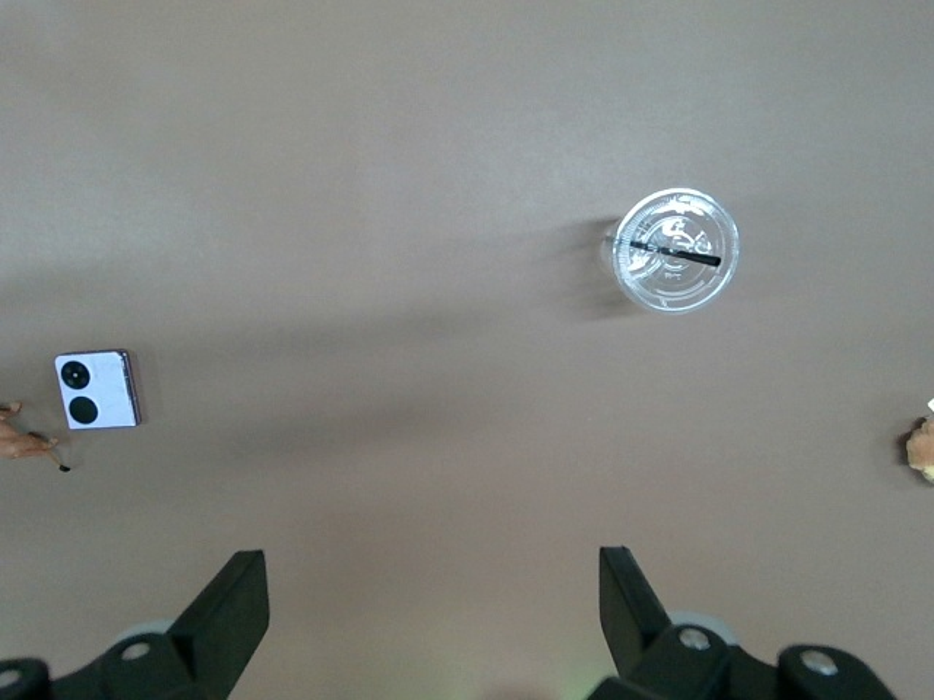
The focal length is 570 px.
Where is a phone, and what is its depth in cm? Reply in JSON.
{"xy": [95, 390], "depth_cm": 60.6}
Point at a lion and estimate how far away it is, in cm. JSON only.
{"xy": [22, 436], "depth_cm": 60.5}
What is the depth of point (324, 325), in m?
0.604
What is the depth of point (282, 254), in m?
0.590
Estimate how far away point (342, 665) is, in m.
0.691
